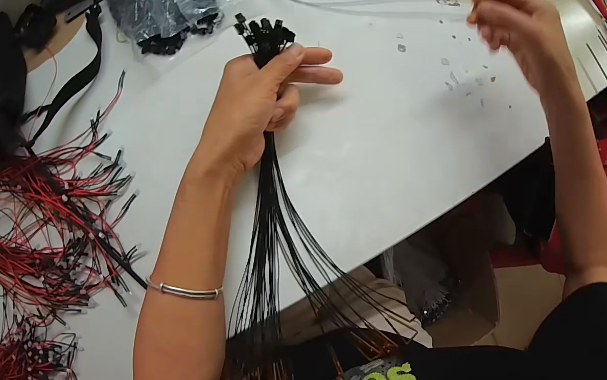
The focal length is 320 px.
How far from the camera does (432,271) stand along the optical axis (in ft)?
3.255

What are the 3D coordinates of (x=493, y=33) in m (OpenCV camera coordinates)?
(0.172, -0.151, 0.228)

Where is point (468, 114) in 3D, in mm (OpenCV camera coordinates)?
(186, -89, 318)

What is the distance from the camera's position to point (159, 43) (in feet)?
0.982

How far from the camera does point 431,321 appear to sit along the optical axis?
95.9 centimetres

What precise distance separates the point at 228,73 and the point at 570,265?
1.312ft

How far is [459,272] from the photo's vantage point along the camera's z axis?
95.6 cm

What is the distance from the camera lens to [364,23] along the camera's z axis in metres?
0.327

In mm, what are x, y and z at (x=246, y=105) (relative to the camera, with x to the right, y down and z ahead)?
(-43, -62, 225)

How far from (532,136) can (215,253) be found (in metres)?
0.390

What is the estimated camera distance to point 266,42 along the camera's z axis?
240 millimetres

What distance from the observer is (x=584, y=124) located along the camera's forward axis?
0.653 feet

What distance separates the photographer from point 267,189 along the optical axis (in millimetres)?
285

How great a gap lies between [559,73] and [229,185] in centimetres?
29.7

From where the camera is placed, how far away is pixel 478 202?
2.684 ft

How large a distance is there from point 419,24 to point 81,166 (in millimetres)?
419
